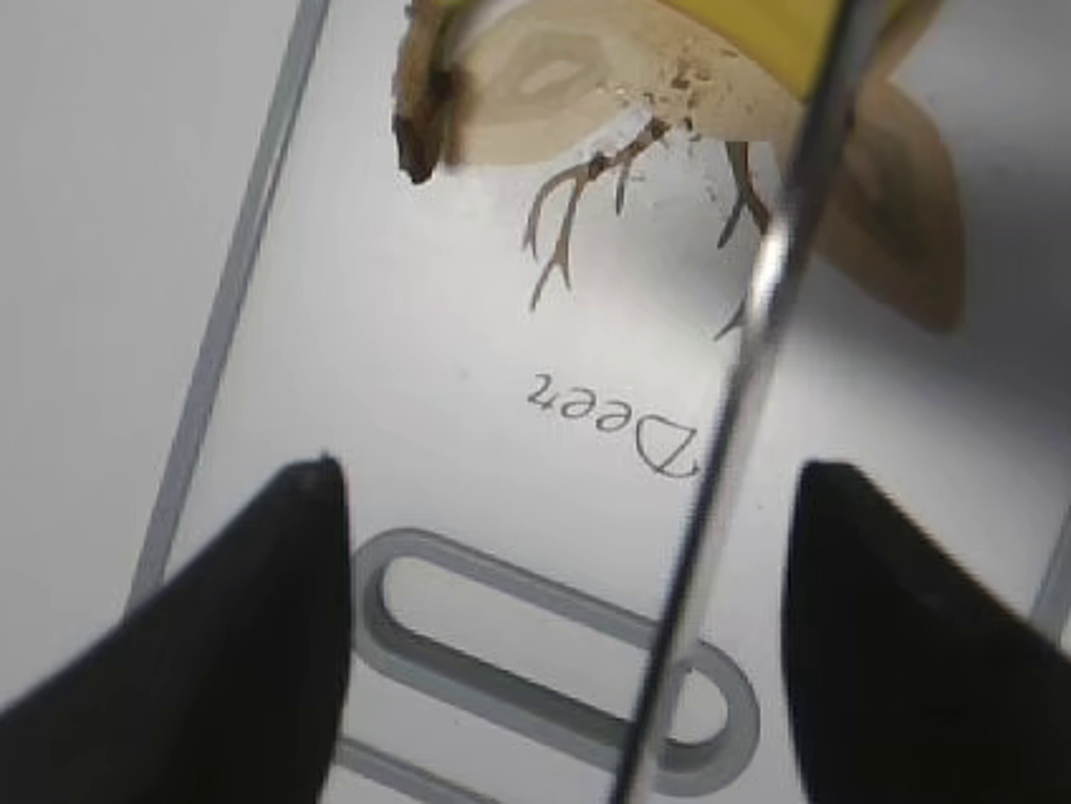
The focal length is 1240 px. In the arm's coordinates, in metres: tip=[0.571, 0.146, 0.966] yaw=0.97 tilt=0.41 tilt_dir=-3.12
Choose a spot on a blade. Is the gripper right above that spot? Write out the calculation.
Blade: at (779, 289)
Where the gripper would land: (742, 336)
Gap right in the picture ≈ 0.009 m
Gap up in the picture ≈ 0.012 m
Picture right, in the arm's axes = (cos(yaw), sin(yaw)) = (cos(0.97), sin(0.97)) = (0.565, 0.825)
Picture up, in the arm's axes = (-sin(yaw), cos(yaw)) = (-0.825, 0.565)
Move = gap right · picture right + gap up · picture up = 0.009 · (0.565, 0.825) + 0.012 · (-0.825, 0.565) = (-0.005, 0.014) m
Target = tip + move = (0.571, 0.146) + (-0.005, 0.014) = (0.566, 0.160) m
Length of the move = √((-0.005)² + 0.014²) = 0.015 m
Lined up (within 0.02 m)? 0.015 < 0.02, so yes
